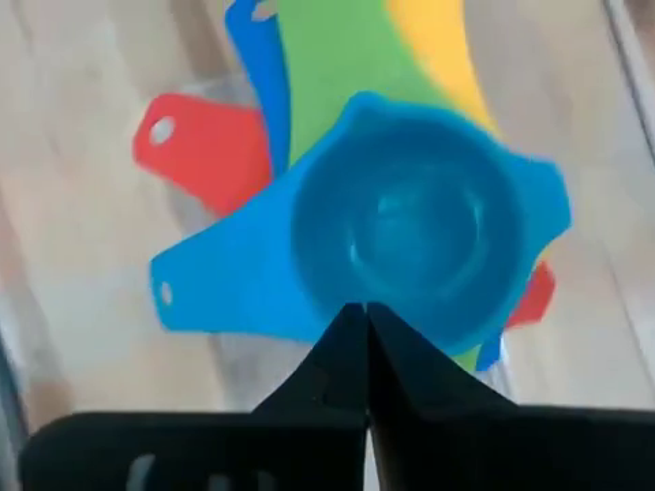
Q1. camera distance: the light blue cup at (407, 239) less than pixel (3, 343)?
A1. Yes

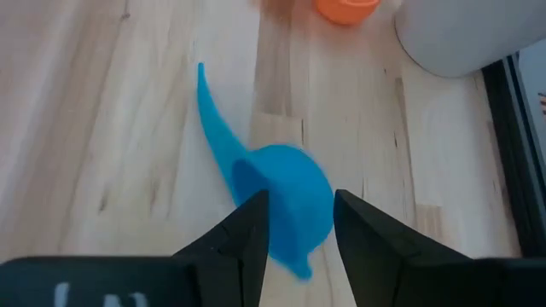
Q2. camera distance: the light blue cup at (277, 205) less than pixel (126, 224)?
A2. Yes

